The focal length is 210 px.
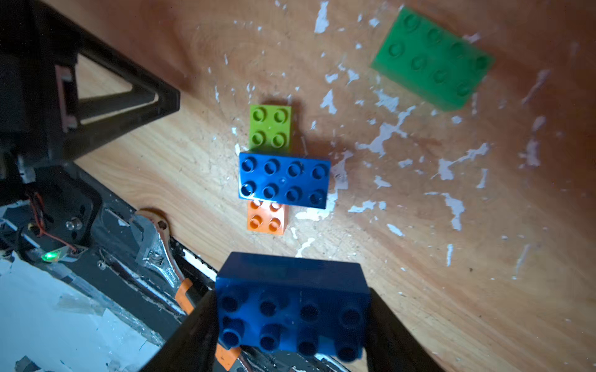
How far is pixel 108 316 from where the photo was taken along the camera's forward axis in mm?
252

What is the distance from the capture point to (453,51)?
0.128 m

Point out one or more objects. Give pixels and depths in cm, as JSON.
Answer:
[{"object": "carried blue brick", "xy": [292, 290], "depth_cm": 8.4}, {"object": "lime four-stud brick", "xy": [270, 127], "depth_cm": 15.8}, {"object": "dark green brick", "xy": [432, 59], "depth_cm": 13.1}, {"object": "orange four-stud brick", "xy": [267, 219], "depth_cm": 17.2}, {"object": "seated blue brick", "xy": [283, 180], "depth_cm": 14.2}]

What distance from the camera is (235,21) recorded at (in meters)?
0.166

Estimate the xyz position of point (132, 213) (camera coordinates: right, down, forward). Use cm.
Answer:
(-16.7, 3.1, 21.8)

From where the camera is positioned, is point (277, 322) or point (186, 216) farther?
point (186, 216)

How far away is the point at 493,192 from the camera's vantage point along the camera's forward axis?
0.158 metres

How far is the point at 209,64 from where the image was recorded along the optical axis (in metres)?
0.176

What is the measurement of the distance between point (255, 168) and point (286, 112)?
0.045m

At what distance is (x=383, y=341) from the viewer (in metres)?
0.075

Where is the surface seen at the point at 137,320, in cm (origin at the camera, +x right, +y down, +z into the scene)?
(-18.2, 15.2, 24.5)

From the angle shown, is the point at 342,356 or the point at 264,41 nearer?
the point at 342,356

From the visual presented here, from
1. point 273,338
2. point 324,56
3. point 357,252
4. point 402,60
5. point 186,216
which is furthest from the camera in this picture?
point 186,216

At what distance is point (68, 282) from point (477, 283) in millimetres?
431

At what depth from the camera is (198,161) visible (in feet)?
0.638

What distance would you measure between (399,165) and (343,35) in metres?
0.101

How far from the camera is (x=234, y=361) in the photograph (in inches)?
8.36

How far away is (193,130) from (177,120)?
18 millimetres
